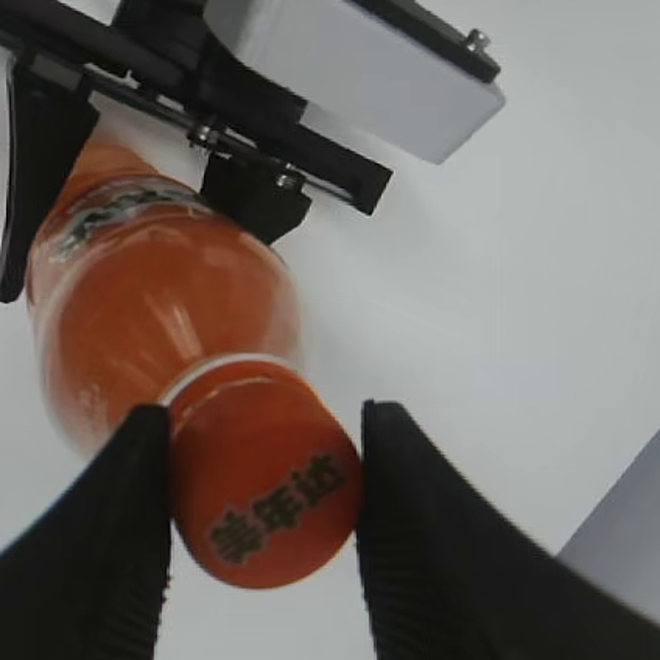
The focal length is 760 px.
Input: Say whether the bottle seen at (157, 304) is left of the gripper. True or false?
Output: True
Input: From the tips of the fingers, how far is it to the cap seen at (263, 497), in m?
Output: 0.012 m
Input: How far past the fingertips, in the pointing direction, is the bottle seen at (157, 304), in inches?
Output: 1.3 in
